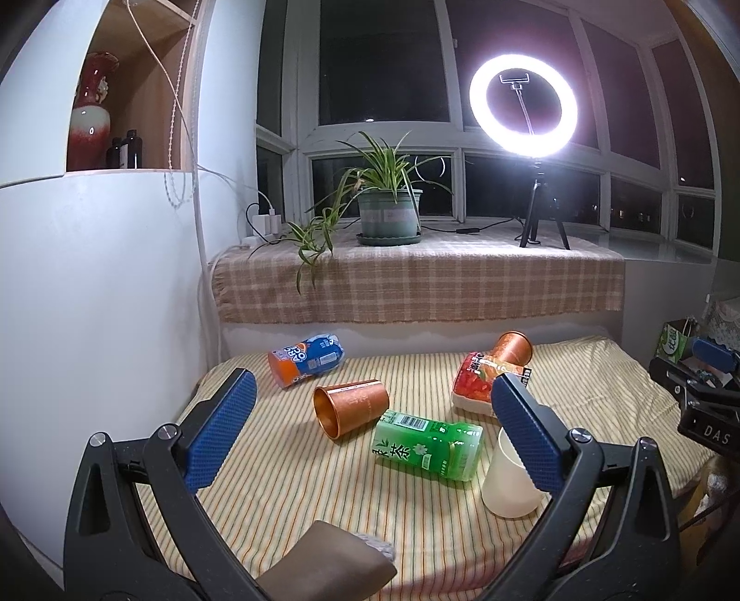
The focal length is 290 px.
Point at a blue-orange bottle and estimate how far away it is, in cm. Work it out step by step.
Pixel: (308, 358)
Endpoints: (301, 342), (312, 376)
Size in the image = sqrt((312 - 301)^2 + (376 - 342)^2) = 36 px
Real size: about 5.9 cm
Distance = focal length * real size / size in the image = 290 * 5.9 / 36 = 47.5 cm
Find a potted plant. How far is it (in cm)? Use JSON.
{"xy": [389, 208], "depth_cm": 55.9}
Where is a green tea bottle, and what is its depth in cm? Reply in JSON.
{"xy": [428, 446], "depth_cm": 25.4}
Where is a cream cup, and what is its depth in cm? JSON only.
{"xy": [509, 481], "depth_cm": 18.4}
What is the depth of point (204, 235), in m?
0.509
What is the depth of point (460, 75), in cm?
95.4
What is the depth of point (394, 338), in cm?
54.0
